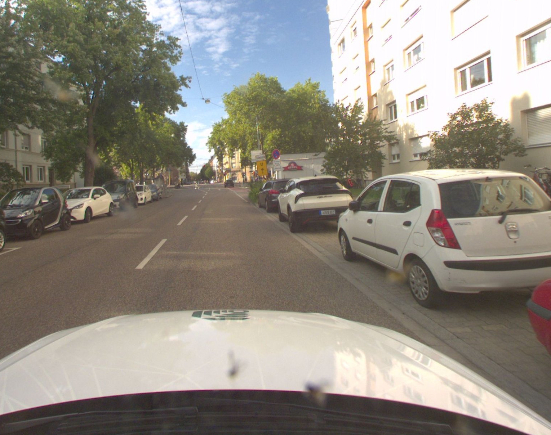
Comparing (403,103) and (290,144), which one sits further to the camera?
(290,144)

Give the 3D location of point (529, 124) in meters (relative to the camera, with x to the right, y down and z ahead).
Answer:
(9.11, -3.48, 14.31)

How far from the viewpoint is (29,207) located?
909cm

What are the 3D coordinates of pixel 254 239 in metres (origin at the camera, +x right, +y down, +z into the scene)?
(-0.62, 0.54, 9.21)

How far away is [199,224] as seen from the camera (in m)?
12.0

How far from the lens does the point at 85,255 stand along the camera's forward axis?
6.86m

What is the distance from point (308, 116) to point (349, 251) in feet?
172

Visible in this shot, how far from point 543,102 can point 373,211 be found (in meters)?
11.5

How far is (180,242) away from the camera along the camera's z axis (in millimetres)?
8569

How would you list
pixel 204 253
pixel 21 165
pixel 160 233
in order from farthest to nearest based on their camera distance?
pixel 21 165
pixel 160 233
pixel 204 253

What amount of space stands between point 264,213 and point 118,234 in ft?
24.9

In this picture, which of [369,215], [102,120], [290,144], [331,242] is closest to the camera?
[369,215]

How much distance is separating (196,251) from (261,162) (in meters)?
13.9

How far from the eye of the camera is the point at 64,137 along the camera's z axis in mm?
22866

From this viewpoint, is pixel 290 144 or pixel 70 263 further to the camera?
pixel 290 144

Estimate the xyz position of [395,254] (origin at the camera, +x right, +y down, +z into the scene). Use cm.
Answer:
(149, 44, 496)

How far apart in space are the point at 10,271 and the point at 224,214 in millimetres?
10437

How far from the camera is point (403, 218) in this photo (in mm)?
4708

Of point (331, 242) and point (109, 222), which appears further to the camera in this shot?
point (109, 222)

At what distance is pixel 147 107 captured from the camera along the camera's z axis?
80.4ft

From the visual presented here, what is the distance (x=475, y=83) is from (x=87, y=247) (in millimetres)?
19586

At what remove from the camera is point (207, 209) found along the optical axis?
18518 millimetres

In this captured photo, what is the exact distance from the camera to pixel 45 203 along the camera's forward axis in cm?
968
